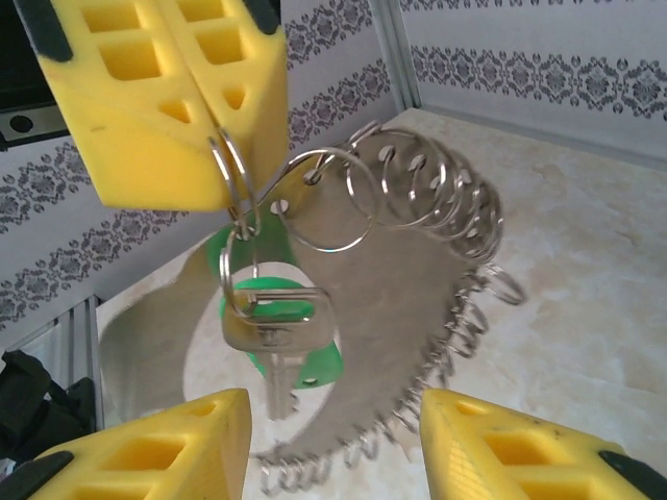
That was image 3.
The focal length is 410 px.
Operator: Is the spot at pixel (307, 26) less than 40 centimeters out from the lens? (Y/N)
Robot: N
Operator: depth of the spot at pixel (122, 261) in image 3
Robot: approximately 73.9 centimeters
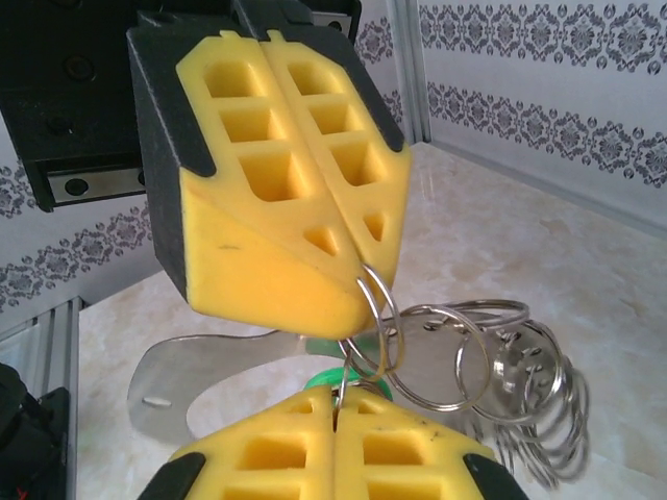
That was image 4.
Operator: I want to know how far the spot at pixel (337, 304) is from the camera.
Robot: approximately 7.4 centimeters
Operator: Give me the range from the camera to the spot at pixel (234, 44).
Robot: approximately 8.5 centimeters
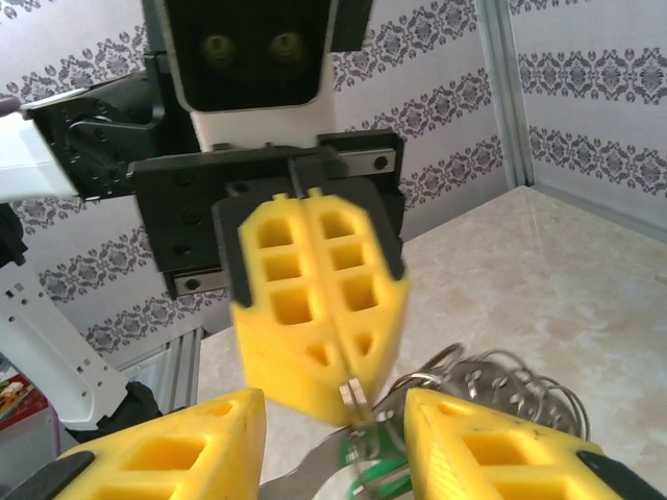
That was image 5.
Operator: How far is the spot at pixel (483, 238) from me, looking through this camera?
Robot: approximately 71.8 centimeters
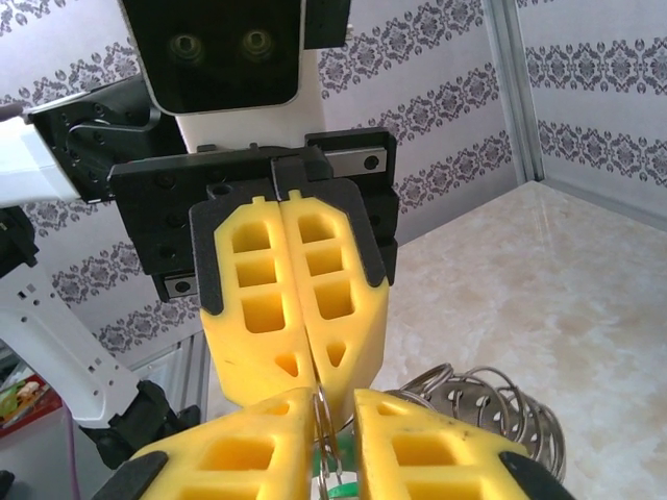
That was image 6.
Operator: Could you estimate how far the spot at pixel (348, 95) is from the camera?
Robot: approximately 71.6 centimeters
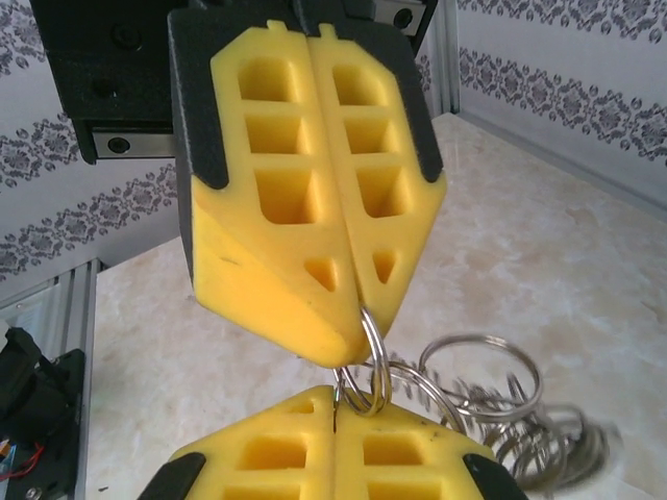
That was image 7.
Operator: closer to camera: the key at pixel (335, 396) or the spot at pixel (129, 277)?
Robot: the key at pixel (335, 396)
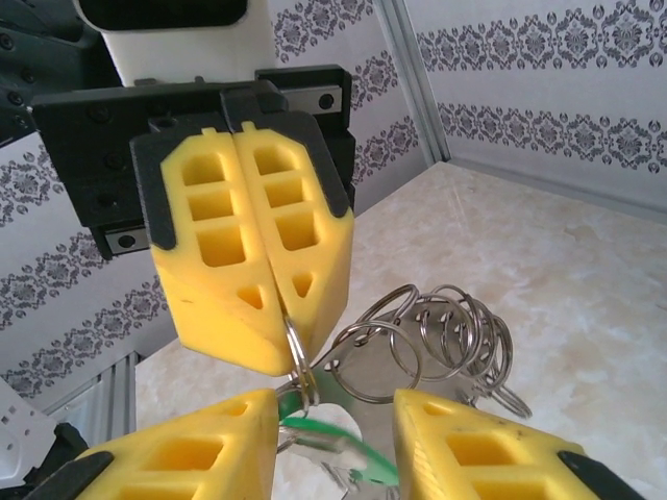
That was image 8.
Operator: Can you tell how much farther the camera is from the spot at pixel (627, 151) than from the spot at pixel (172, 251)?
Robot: approximately 42.5 centimeters
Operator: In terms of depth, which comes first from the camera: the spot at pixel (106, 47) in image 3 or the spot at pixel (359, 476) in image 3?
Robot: the spot at pixel (106, 47) in image 3
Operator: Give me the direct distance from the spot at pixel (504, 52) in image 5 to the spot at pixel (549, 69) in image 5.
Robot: approximately 9.8 centimeters
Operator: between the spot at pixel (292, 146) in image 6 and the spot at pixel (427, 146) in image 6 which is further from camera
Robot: the spot at pixel (427, 146) in image 6
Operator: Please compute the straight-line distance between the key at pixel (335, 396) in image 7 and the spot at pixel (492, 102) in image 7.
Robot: approximately 76.4 centimeters
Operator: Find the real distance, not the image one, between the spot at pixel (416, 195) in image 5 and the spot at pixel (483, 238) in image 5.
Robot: approximately 17.4 centimeters
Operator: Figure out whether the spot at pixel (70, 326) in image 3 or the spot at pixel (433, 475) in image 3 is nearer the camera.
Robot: the spot at pixel (433, 475) in image 3
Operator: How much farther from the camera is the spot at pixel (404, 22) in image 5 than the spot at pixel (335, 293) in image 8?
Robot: 58.3 centimeters
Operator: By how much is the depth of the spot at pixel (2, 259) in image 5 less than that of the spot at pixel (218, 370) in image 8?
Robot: 25.4 centimeters
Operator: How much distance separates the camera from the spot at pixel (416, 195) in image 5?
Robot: approximately 83.2 centimeters
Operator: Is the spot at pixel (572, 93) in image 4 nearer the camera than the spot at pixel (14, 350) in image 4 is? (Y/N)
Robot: Y
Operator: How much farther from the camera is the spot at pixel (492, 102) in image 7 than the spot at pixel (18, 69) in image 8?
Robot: 55.4 centimeters
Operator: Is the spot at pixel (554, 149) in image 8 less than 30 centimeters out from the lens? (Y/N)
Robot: N
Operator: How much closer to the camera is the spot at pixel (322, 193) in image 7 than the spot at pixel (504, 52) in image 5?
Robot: 65.6 centimeters
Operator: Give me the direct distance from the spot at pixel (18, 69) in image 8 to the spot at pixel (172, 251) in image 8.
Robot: approximately 14.8 centimeters
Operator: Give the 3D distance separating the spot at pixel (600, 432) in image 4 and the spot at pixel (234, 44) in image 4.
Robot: approximately 40.8 centimeters
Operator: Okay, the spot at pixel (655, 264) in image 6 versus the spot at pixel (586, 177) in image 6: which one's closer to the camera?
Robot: the spot at pixel (655, 264) in image 6
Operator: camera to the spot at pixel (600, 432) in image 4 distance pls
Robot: approximately 34.4 centimeters
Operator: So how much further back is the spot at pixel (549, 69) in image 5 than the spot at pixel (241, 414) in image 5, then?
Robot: approximately 59.0 centimeters
